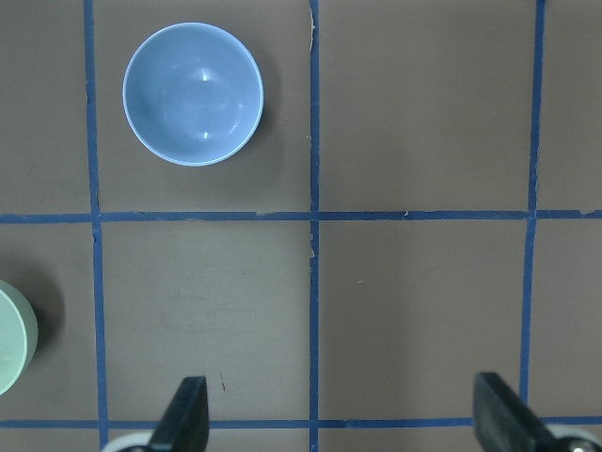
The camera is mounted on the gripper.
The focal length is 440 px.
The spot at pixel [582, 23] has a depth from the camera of 471 millimetres.
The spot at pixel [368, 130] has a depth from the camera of 479 millimetres.
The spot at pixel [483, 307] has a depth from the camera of 495 millimetres.
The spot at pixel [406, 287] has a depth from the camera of 492 millimetres.
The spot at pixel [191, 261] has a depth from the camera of 488 millimetres.
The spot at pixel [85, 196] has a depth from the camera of 482 millimetres.
